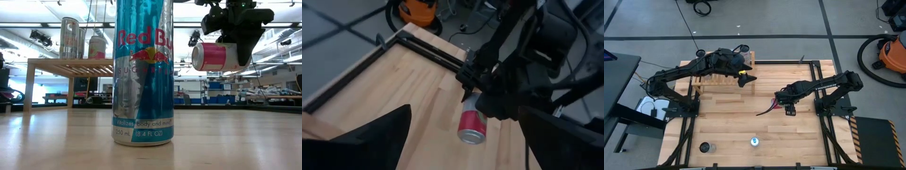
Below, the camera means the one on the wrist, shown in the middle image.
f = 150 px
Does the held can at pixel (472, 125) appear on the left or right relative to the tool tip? right
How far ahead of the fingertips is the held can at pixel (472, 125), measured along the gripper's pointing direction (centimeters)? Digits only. 19.0
